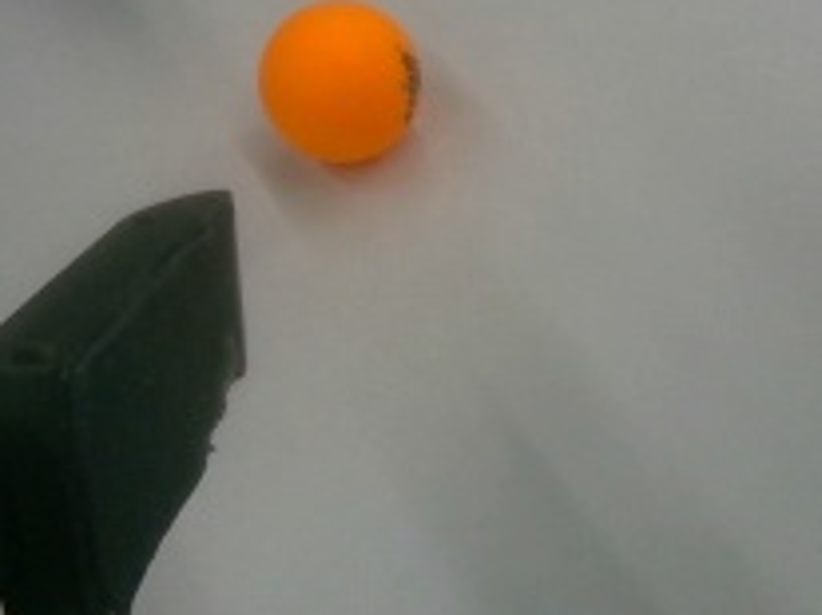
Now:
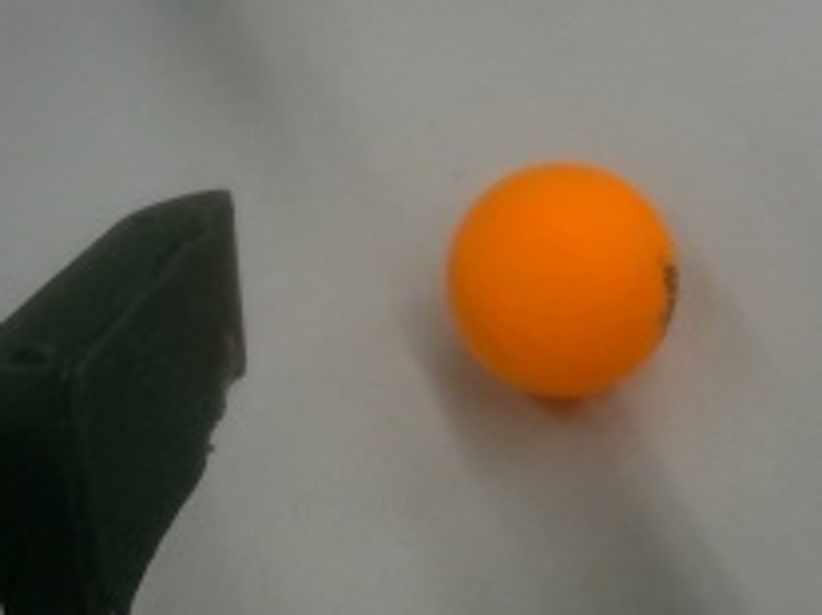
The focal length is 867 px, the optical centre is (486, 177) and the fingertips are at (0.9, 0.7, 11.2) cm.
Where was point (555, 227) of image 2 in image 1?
[325, 34]
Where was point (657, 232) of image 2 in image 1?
[398, 35]
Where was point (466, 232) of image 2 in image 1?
[269, 52]
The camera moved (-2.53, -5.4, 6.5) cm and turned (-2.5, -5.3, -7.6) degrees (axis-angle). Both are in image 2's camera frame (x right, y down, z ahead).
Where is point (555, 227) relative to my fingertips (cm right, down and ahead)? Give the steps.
In image 1: (325, 34)
Lens distortion: small
With the camera's turn undone = (325, 34) rotated by (2.5, 5.3, 7.6) degrees = (428, -18)
Parallax in y = -18 − 227 = -245 px
Pixels from centre = -18 − 177 = -195 px
Depth = (focal length × move down − pixels from centre × move ahead) ÷ parallax = (867 × (-5.4) − (-195) × 6.5) ÷ (-245) = (-4681.8 − (-1267.5)) ÷ (-245) = -3414.3 ÷ (-245) = 13.9 cm
Right of the camera = (x − centre x) × depth ÷ focal length = (555 − 486) × 13.9 ÷ 867 = 1.1 cm
Down from the camera = (y − centre y) × depth ÷ focal length = (227 − 177) × 13.9 ÷ 867 = 0.8 cm
From the fingertips = (right, down, depth) − fingertips = (1.1, 0.8, 13.9) − (0.9, 0.7, 11.2) = (0.2, 0.1, 2.7) cm
Between the fingers? no
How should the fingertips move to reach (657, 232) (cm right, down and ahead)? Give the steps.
In image 1: (398, 35)
Lens distortion: small
With the camera's turn undone = (398, 35) rotated by (2.5, 5.3, 7.6) degrees = (500, -9)
Parallax in y = -9 − 232 = -241 px
Pixels from centre = -9 − 177 = -186 px
Depth = (focal length × move down − pixels from centre × move ahead) ÷ parallax = (867 × (-5.4) − (-186) × 6.5) ÷ (-241) = (-4681.8 − (-1209)) ÷ (-241) = -3472.8 ÷ (-241) = 14.4 cm
Right of the camera = (x − centre x) × depth ÷ focal length = (657 − 486) × 14.4 ÷ 867 = 2.8 cm
Down from the camera = (y − centre y) × depth ÷ focal length = (232 − 177) × 14.4 ÷ 867 = 0.9 cm
From the fingertips = (right, down, depth) − fingertips = (2.8, 0.9, 14.4) − (0.9, 0.7, 11.2) = (1.9, 0.2, 3.2) cm
Between the fingers? no
